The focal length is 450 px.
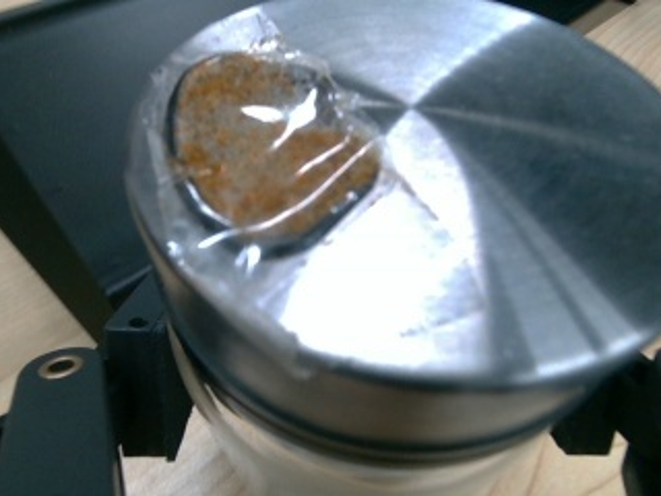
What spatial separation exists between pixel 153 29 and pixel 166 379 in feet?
0.848

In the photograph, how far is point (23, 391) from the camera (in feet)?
0.203

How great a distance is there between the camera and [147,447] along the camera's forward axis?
7.6cm

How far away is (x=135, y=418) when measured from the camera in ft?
0.245

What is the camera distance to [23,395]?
2.41 inches

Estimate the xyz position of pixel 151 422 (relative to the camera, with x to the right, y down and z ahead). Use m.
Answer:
(-0.031, 0.030, 0.075)

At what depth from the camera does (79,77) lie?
0.782 ft

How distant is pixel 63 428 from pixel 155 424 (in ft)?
0.064

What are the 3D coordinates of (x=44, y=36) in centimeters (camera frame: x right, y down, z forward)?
(-16.8, -12.4, 25.0)

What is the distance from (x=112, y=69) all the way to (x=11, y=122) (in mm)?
61

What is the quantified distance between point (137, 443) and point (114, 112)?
0.667 feet

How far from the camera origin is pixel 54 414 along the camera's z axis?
0.059 meters

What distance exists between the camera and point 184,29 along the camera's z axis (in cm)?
26.8

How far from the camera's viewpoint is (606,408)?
79 millimetres

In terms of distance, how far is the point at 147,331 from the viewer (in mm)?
72

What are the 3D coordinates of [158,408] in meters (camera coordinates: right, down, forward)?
(-0.029, 0.027, 0.074)
